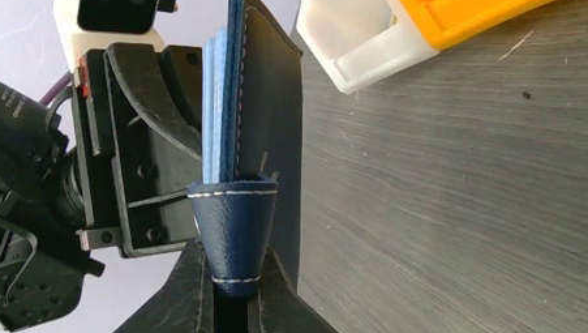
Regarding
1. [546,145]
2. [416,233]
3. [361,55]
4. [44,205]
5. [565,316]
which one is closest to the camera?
[565,316]

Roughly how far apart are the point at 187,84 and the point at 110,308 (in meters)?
0.619

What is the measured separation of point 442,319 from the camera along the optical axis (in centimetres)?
33.1

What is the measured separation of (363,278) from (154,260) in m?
0.460

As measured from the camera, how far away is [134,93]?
0.242 meters

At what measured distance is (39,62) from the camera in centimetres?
69.6

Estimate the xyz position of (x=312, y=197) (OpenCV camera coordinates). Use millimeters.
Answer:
(16, 30, 541)

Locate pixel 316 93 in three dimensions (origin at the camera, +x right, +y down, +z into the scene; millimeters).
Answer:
(21, -76, 596)

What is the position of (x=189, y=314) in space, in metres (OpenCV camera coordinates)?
(-0.017, 0.024, 0.091)

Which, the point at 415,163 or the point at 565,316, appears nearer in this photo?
the point at 565,316

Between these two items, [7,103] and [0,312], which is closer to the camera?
[7,103]

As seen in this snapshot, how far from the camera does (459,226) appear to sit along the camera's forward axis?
1.109 ft

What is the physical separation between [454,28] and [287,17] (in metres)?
0.479

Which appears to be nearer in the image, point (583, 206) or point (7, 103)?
point (583, 206)

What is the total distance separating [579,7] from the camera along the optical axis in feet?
0.980

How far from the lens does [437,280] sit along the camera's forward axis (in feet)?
1.125

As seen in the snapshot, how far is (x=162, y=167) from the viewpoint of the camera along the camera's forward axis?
24.8 centimetres

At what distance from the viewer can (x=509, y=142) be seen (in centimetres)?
31.9

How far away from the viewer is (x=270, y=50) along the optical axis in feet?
0.475

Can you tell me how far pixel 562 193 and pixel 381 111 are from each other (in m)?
0.198

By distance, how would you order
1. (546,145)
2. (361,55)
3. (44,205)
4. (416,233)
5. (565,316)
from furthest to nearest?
(361,55), (416,233), (44,205), (546,145), (565,316)

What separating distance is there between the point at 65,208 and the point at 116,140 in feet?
0.315

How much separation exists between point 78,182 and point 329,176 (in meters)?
0.265
